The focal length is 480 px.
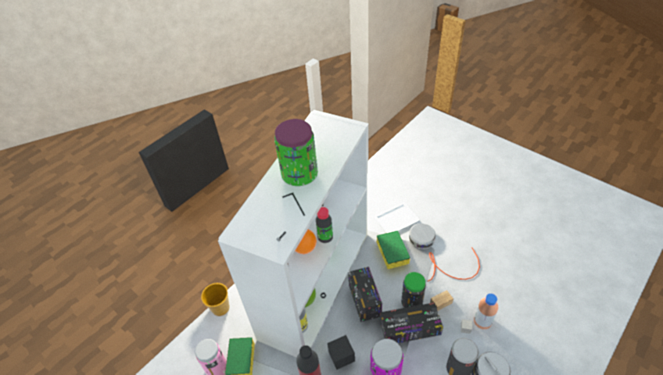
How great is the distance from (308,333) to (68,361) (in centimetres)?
158.8

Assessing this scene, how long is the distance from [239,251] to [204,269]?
1.722 metres

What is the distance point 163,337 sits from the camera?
235.9cm

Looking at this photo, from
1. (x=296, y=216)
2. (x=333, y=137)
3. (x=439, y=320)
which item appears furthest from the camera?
(x=439, y=320)

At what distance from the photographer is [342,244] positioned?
1.555 metres

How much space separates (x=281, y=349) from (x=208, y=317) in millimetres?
255

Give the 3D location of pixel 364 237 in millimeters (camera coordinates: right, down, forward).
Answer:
(109, 166, 1570)

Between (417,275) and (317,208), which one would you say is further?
(417,275)

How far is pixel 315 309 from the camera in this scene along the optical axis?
1404 mm

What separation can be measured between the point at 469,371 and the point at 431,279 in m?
0.313

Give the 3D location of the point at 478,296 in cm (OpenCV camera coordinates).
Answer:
(43.7, 32.5, 142.2)

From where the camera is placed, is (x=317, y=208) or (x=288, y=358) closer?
(x=317, y=208)

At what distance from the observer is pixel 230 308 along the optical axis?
1.439 m

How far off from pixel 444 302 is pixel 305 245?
18.36 inches

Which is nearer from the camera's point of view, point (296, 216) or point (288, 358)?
point (296, 216)

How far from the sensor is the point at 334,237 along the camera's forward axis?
1288 millimetres

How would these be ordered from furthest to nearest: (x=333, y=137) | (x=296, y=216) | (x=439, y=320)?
(x=439, y=320) > (x=333, y=137) > (x=296, y=216)

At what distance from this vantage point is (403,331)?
4.276 ft

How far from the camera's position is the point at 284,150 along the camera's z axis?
1019 mm

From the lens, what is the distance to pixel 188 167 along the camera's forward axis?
9.316 ft

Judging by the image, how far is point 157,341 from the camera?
7.699ft

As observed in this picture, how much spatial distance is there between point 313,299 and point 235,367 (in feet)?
0.908

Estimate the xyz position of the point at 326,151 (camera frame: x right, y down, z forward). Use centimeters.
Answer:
(-1.3, -8.8, 117.8)
